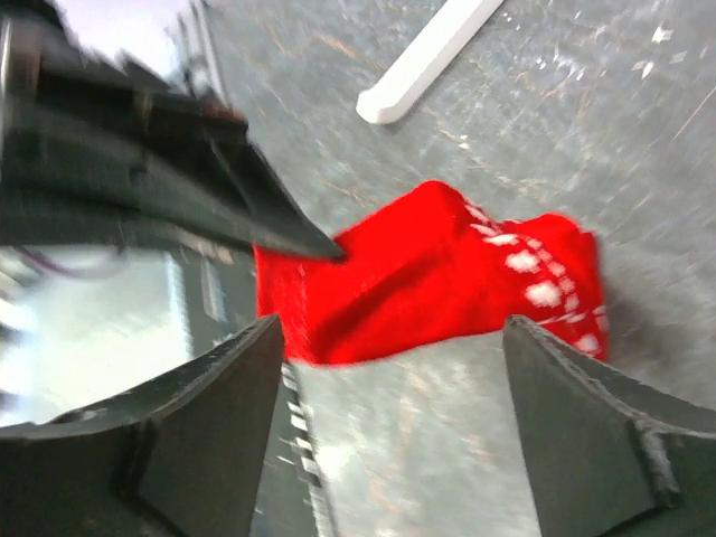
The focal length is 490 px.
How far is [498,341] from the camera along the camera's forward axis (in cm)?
29.8

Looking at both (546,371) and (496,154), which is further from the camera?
(496,154)

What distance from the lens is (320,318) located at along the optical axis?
169 mm

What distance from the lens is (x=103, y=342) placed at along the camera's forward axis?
1.971 feet

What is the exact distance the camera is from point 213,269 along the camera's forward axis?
50.8 cm

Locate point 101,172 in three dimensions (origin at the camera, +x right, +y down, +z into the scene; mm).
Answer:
(-89, -34, 177)

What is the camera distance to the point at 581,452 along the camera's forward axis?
3.20 inches

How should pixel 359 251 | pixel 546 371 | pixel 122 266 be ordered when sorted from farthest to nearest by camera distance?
1. pixel 122 266
2. pixel 359 251
3. pixel 546 371

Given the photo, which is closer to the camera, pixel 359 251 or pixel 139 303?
pixel 359 251

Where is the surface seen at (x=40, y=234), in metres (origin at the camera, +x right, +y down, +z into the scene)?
(-0.112, -0.012, 0.180)

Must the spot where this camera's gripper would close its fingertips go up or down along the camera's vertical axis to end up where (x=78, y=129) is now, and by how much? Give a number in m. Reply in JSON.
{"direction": "up", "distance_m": 0.063}

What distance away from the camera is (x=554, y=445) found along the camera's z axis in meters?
0.096

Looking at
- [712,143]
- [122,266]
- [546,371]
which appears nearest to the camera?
[546,371]

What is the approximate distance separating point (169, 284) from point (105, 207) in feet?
1.259

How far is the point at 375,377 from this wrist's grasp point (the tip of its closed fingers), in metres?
0.209

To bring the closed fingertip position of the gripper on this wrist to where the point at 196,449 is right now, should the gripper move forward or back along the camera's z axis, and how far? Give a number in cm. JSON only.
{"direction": "back", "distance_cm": 6.4}

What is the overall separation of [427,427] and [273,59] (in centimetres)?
45.5

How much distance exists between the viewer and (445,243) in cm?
17.7

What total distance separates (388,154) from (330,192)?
0.214 ft

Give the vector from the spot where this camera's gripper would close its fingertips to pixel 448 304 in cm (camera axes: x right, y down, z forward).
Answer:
(2.1, -0.5, 1.8)

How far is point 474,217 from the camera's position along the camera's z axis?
0.633ft

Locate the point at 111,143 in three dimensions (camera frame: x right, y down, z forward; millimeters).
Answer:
(-84, -43, 173)

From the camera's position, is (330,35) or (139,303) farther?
(139,303)

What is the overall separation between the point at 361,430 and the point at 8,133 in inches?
10.43

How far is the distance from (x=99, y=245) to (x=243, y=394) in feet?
0.374

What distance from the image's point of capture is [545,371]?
10.0 centimetres

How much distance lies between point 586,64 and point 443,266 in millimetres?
235
